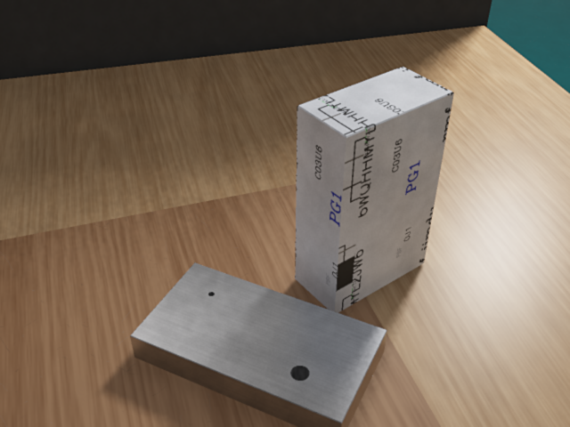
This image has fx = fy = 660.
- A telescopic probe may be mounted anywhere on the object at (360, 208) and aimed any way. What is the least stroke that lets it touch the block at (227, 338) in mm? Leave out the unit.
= 16
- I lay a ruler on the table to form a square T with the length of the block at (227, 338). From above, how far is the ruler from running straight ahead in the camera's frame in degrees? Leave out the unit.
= 26
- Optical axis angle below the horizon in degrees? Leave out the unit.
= 38
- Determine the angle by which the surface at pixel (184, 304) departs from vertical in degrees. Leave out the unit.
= 90
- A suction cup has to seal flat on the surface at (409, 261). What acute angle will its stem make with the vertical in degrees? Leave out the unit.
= 90
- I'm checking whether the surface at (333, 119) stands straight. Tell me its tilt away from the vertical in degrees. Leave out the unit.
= 90
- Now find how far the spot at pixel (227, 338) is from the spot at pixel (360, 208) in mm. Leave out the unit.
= 128
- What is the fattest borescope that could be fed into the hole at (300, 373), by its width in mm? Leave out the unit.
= 13
